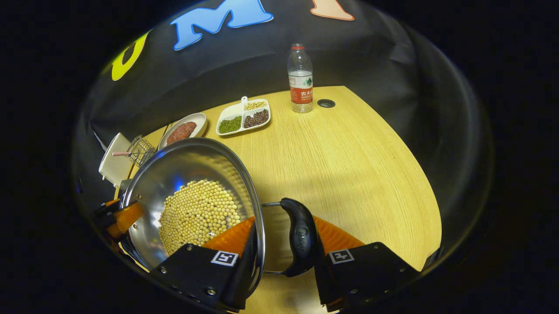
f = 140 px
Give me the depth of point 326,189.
Roughly 22.3 centimetres from the viewpoint.
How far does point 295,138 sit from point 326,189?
Close to 14.7 centimetres.
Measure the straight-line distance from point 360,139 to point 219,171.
Around 29.3 centimetres.
